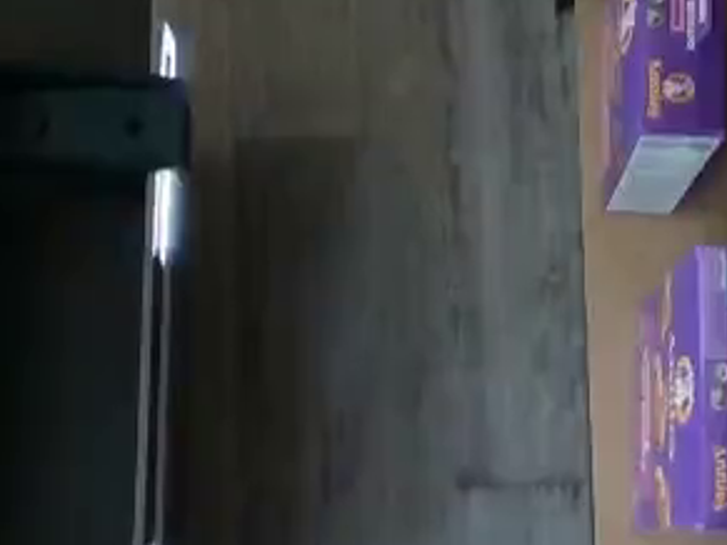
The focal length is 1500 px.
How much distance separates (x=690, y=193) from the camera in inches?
37.88

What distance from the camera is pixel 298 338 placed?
1027 millimetres

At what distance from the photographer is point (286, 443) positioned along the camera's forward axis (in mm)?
1014

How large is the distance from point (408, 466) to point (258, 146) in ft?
0.802

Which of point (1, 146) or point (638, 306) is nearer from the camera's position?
point (1, 146)

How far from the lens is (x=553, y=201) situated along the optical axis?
1.040m

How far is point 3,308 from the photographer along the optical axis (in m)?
0.693

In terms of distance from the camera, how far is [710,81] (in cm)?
76.0

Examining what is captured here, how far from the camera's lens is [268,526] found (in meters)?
1.004

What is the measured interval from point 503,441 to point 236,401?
0.595 ft

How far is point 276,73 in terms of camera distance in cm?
106.4

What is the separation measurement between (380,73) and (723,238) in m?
0.271

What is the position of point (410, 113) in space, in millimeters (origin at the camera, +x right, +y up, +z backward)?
(33, 112, -1055)

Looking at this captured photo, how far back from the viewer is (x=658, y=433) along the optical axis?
0.841 metres

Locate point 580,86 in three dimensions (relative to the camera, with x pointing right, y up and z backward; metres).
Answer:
(0.143, 0.122, -0.977)

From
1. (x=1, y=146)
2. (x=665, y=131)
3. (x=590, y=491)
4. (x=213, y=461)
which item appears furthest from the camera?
(x=213, y=461)

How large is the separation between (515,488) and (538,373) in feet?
0.256

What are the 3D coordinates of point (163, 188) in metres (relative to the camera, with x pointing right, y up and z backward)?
(-0.094, 0.040, -0.715)

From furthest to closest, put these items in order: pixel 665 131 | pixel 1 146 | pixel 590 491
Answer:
pixel 590 491, pixel 665 131, pixel 1 146

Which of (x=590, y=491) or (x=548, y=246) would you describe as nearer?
(x=590, y=491)

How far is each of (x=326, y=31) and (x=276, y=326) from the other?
0.702 feet

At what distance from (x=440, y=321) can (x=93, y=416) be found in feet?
1.258

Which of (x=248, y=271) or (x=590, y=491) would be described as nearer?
(x=590, y=491)
